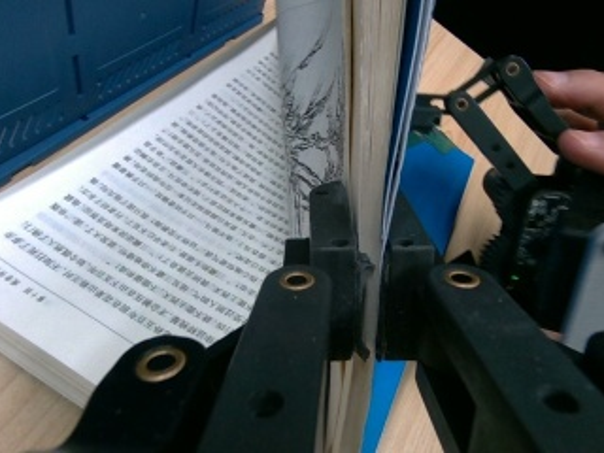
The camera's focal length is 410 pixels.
[request] Which of the point at (4, 331) and the point at (31, 138) is the camera farther from? Answer in a sentence.
[reply] Between the point at (4, 331) and the point at (31, 138), the object deeper in the scene is the point at (31, 138).
[request] Depth reading at the point at (63, 282)? Use m. Answer in a sentence.
[reply] The camera sees the point at (63, 282) at a depth of 0.186m.
[request] Can you tell how far the point at (221, 65) is from the camera? Use m. Answer in a sentence.
[reply] The z-distance from the camera to the point at (221, 65) is 0.283m.
[request] How far back from the lens is the point at (87, 119)? Use m. Answer in a sentence.
[reply] The point at (87, 119) has a depth from the camera of 0.229m.
[request] Estimate depth: the point at (117, 285). Use m. Answer in a sentence.
[reply] Seen from the camera, the point at (117, 285) lies at a depth of 0.193m.
[request] camera to the point at (450, 419) distance pls
Use m. Answer in a sentence.
[reply] The range from the camera to the point at (450, 419) is 0.070m.
[request] how far between the point at (4, 331) and the point at (450, 419)
Use m. Answer in a sentence.
[reply] The distance separating the point at (4, 331) and the point at (450, 419) is roughly 0.177m.
